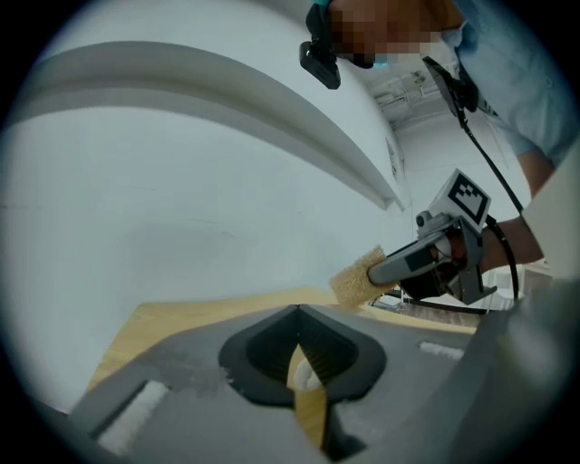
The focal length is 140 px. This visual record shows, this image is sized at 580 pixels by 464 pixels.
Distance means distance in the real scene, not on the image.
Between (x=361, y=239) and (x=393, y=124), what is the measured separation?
8.163 feet

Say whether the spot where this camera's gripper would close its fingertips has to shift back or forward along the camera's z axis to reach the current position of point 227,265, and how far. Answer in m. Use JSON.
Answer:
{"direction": "forward", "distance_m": 0.300}

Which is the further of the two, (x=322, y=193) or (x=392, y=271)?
(x=322, y=193)

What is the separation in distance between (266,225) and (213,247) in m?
0.199

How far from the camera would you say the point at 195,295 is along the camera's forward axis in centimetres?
34.2

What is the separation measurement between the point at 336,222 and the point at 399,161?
1.705 metres

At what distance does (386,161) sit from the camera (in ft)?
3.307

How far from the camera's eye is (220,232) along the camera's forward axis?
0.394 metres

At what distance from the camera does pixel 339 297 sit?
6.58 inches

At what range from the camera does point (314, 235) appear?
0.655 m

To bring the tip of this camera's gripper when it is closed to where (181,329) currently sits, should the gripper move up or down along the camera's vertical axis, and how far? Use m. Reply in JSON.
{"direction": "down", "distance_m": 0.133}

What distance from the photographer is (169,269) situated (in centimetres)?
30.2

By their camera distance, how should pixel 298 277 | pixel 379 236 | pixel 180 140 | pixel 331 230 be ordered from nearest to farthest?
pixel 180 140
pixel 298 277
pixel 331 230
pixel 379 236

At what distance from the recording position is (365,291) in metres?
0.144

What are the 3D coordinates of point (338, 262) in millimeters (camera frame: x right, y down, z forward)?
(285, 179, 802)

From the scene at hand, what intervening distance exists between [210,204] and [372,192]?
1.273 m

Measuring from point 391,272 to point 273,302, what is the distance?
36.3cm

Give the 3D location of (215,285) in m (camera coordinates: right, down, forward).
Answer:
(-0.241, 0.167, 0.383)

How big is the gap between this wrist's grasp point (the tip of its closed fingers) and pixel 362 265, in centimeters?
9.4

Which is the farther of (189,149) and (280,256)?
(280,256)

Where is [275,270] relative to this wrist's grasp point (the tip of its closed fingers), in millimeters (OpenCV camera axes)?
(-70, 94, 415)

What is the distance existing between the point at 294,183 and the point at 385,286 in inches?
20.54

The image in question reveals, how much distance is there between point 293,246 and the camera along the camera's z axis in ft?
1.890

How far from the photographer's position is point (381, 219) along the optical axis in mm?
1319

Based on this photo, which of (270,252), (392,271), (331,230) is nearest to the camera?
(392,271)

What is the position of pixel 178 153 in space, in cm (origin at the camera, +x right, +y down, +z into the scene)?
(-32.6, -23.1, 29.7)

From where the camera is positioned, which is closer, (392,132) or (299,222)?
(299,222)
